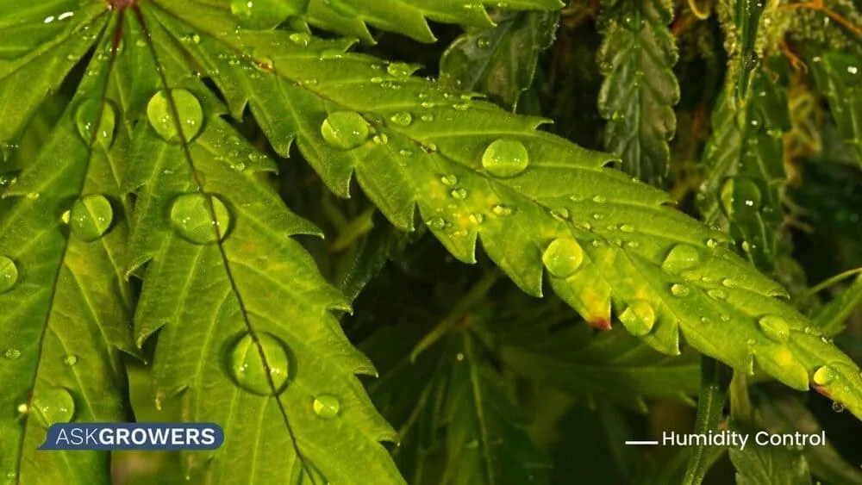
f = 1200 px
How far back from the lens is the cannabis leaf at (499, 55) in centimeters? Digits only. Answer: 14.1
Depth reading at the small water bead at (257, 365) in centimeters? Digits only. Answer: 11.5
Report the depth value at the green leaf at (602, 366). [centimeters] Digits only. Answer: 15.8
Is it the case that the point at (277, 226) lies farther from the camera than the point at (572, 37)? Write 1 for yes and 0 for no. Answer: 0
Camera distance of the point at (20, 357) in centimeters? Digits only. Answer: 11.9
